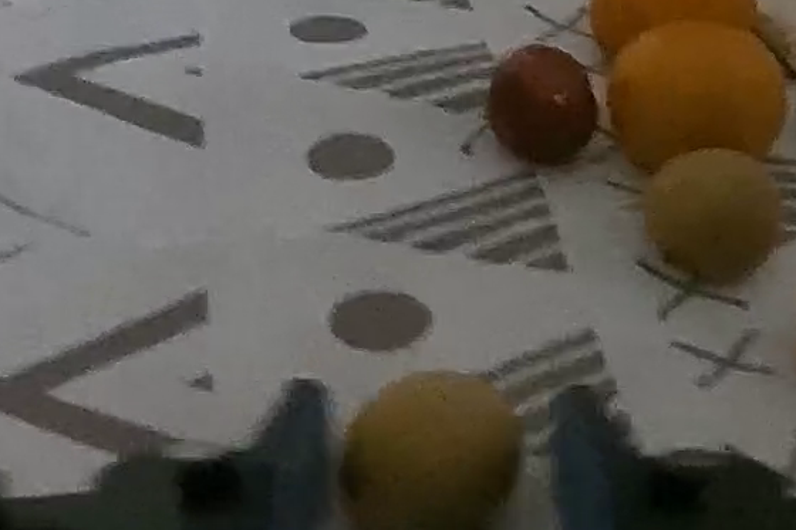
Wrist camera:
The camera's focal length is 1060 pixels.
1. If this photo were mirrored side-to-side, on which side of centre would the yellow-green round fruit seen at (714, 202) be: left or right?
left
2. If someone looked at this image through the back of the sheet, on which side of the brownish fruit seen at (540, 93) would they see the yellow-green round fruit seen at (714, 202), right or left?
left
